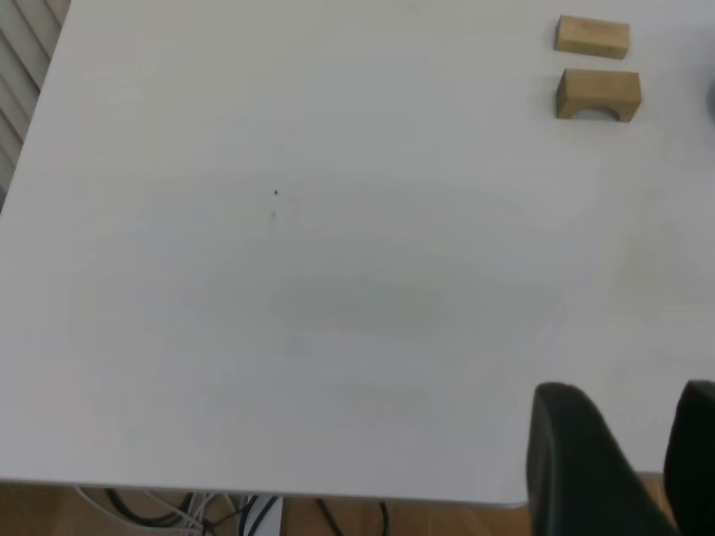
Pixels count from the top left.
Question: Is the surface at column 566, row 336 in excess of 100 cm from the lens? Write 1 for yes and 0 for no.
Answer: 0

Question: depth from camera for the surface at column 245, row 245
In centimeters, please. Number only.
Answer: 53.7

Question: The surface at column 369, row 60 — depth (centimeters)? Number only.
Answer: 61.6

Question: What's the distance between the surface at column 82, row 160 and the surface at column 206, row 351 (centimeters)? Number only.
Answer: 20.6

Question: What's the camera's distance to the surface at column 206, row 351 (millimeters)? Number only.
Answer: 499

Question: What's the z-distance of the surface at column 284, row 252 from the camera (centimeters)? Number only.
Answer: 53.3

